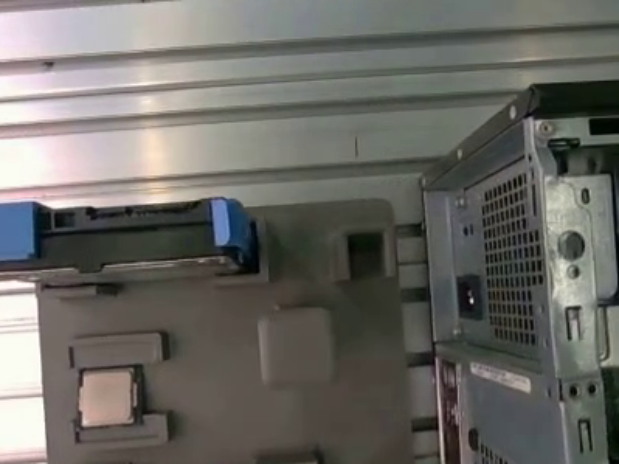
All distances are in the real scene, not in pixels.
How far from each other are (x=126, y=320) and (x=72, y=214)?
0.152m

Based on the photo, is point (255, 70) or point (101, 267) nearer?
point (101, 267)

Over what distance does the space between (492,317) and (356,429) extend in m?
0.114

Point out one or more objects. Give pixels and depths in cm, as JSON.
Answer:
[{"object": "holder plate", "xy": [309, 354], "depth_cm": 23.1}, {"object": "small silver chip", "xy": [107, 398], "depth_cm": 34.8}, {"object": "disk", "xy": [92, 233], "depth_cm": 22.1}]

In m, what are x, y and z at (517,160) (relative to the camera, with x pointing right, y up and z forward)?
(0.090, 0.031, 0.271)

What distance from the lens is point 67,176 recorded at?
378 millimetres

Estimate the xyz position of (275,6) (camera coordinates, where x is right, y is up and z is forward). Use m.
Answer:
(-0.022, 0.142, 0.396)

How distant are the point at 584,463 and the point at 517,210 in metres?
0.112

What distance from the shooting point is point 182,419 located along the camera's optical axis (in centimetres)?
35.7

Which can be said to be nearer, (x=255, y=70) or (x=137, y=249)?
(x=137, y=249)

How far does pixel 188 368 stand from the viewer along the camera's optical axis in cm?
36.1

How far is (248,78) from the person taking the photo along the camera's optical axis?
391 mm

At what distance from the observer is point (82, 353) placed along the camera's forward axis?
351mm

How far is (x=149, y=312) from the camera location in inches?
14.24

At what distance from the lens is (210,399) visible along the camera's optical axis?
0.360m

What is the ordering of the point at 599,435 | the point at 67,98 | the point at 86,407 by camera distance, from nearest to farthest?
the point at 599,435 < the point at 86,407 < the point at 67,98

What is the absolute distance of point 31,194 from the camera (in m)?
0.376

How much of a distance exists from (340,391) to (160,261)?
183mm
